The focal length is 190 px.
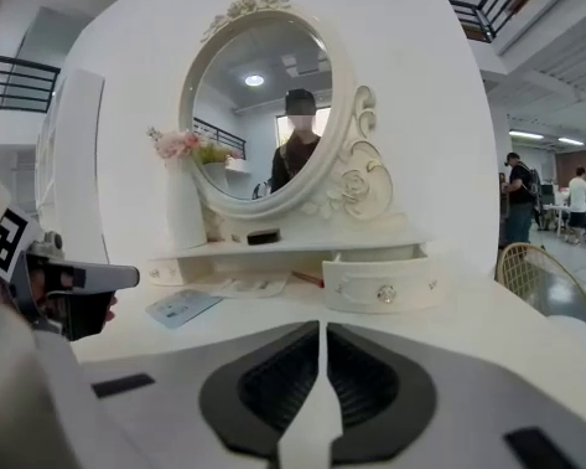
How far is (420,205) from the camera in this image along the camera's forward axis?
356mm

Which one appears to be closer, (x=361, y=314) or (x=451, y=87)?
(x=361, y=314)

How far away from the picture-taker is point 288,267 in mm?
458

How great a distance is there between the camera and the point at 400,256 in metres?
0.277

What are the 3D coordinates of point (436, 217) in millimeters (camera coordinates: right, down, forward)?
(328, -40, 352)

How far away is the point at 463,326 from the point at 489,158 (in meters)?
0.449

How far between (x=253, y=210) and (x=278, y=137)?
0.663 feet

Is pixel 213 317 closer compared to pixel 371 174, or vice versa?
pixel 213 317

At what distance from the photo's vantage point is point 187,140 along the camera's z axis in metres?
0.416

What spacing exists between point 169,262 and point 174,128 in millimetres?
393

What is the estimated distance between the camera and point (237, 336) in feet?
0.795

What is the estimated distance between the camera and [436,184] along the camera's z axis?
340 millimetres

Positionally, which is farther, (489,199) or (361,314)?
(489,199)

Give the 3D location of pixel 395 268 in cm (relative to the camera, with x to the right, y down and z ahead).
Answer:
(12.9, 4.4, 21.1)

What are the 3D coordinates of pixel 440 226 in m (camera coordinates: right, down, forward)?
(0.341, -0.019, 0.353)

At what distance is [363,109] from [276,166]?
0.252 m

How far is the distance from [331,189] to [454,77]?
1.466ft

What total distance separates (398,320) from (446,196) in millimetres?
326

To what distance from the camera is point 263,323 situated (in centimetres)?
26.8

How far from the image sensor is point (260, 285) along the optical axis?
15.52 inches

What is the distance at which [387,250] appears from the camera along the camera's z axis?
0.915 feet
